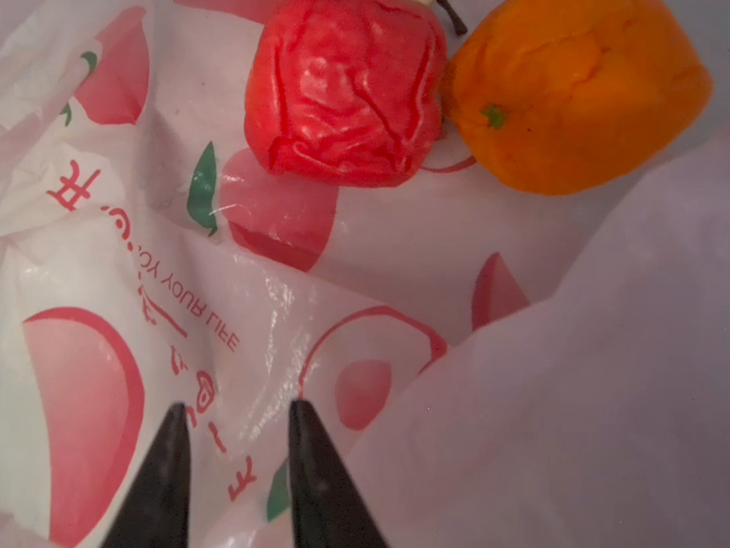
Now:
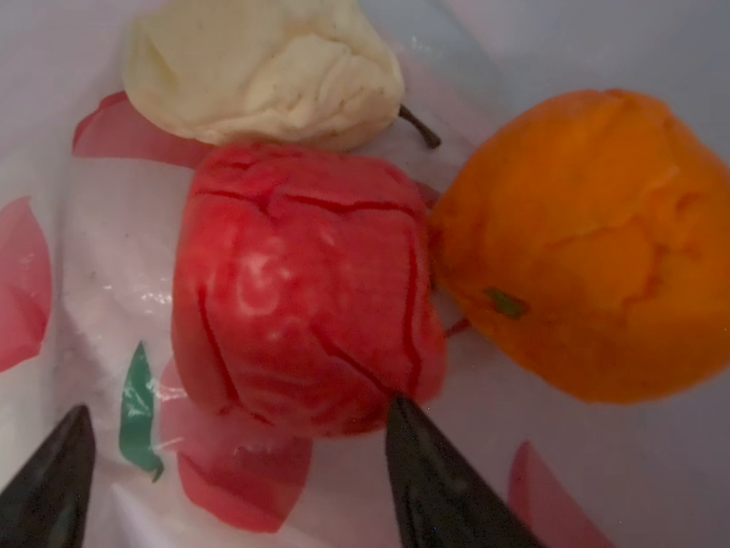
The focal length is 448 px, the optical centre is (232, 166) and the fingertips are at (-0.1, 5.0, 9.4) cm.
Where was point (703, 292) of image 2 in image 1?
[627, 75]
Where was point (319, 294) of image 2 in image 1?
[360, 52]
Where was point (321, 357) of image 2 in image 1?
[354, 97]
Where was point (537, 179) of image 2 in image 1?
[530, 8]
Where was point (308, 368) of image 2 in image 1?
[344, 103]
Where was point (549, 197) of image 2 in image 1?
[535, 19]
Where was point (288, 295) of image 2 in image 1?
[338, 50]
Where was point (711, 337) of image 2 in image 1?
[627, 104]
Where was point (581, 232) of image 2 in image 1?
[553, 40]
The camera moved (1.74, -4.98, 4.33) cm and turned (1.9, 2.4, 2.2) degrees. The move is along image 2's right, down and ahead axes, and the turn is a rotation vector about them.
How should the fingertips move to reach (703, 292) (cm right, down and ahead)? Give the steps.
In image 1: (627, 75)
Lens distortion: small
With the camera's turn undone = (627, 75) rotated by (-1.9, -2.4, -2.2) degrees = (589, 79)
Parallax in y = 79 - 292 = -213 px
Pixels from centre = 79 - 166 = -87 px
Depth = (focal length × move down - pixels from centre × move ahead) / parallax = (448 × (-4.98) - (-87) × 4.33) / (-213) = (-2231.04 - (-376.71)) / (-213) = -1854.33 / (-213) = 8.7 cm
Right of the camera ≈ 9.2 cm
Down from the camera ≈ 2.3 cm
From the fingertips = (right, down, depth) - fingertips = (9.2, 2.3, 8.7) - (-0.1, 5.0, 9.4) = (9.3, -2.7, -0.7) cm
Between the fingers? no
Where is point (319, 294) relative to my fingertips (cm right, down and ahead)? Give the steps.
In image 1: (360, 52)
Lens distortion: small, but non-square pixels can throw off triangulation
Estimated depth ≈ 9.5 cm
Right of the camera ≈ 1.9 cm
Down from the camera ≈ 2.5 cm
From the fingertips = (right, down, depth) - fingertips = (1.9, 2.5, 9.5) - (-0.1, 5.0, 9.4) = (2.0, -2.5, 0.1) cm
Between the fingers? no
